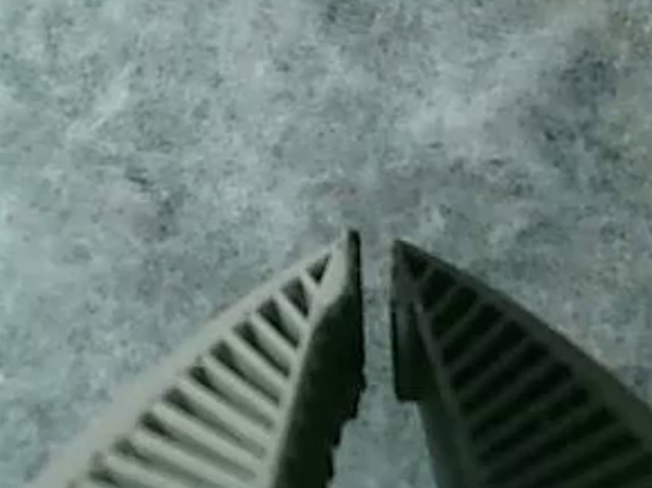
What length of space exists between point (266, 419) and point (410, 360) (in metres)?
0.023

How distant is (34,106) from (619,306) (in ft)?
0.291

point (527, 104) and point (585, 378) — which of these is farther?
point (527, 104)

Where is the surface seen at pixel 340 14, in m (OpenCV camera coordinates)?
(0.002, -0.034, 0.150)

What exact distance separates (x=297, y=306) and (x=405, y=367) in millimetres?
15

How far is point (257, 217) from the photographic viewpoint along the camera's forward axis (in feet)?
0.486

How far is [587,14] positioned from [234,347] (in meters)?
0.074

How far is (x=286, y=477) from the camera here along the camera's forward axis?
0.326ft

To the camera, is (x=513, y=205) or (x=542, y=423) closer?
(x=542, y=423)

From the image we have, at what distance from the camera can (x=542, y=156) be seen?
0.145 meters

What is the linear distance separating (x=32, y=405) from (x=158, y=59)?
51 mm

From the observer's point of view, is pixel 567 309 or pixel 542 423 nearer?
pixel 542 423

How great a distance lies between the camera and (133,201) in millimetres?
150

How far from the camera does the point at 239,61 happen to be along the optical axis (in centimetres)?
15.1

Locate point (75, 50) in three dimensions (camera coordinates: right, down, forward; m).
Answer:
(-0.036, -0.028, 0.153)

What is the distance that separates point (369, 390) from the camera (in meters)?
0.142

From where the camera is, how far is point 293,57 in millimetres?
150

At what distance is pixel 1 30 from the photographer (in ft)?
0.506

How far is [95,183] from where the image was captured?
0.495ft

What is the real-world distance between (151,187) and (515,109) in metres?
0.054

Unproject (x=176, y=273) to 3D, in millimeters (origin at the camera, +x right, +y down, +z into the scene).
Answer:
(-21, 4, 148)
